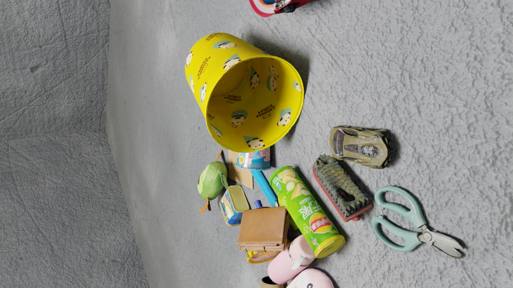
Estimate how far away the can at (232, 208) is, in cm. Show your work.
Edges: (228, 186), (240, 222)
Physical size parallel to the image plane ≈ 11.8 cm
Apparent size = √((240 - 228)² + (222 - 186)²) = 38 px
Focal length ≈ 370 px
Distance from the camera = focal length · physical size / apparent size = 370 · 11.8 / 38 = 114.9 cm
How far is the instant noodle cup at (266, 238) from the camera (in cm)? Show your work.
Edges: (263, 207), (263, 262)
Physical size parallel to the image plane ≈ 14.5 cm
Apparent size = 262 - 207 = 55 px
Distance from the camera = focal length · physical size / apparent size = 370 · 14.5 / 55 = 97.5 cm
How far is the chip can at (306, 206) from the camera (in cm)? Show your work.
Edges: (277, 169), (334, 252)
Physical size parallel to the image plane ≈ 22.6 cm
Apparent size = √((334 - 277)² + (252 - 169)²) = 101 px
Distance from the camera = focal length · physical size / apparent size = 370 · 22.6 / 101 = 82.8 cm
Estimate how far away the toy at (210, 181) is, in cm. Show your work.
Edges: (221, 150), (199, 213)
Physical size parallel to the image plane ≈ 21.9 cm
Apparent size = √((221 - 199)² + (213 - 150)²) = 67 px
Distance from the camera = focal length · physical size / apparent size = 370 · 21.9 / 67 = 120.9 cm
